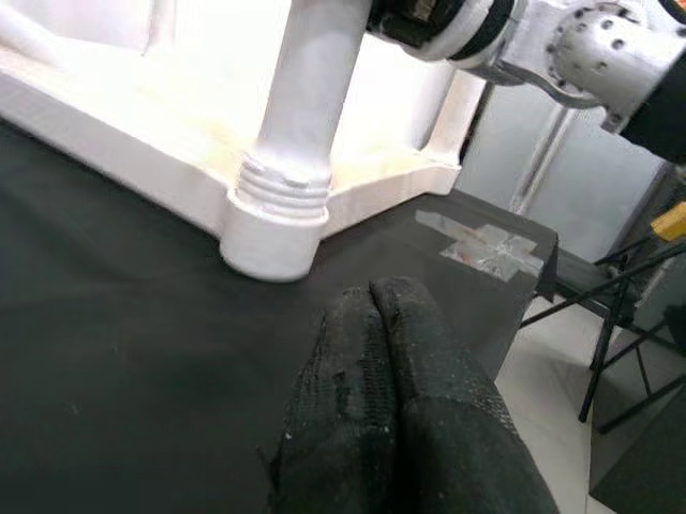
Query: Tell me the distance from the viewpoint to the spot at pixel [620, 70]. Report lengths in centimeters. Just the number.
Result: 24.6
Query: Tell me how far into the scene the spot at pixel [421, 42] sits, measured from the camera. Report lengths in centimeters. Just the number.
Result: 23.1
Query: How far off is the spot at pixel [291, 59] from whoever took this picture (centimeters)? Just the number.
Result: 21.7
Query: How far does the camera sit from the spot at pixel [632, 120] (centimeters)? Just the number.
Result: 25.8
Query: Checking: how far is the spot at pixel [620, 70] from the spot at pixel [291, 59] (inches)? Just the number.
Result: 7.3
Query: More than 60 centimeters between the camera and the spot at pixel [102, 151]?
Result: No.
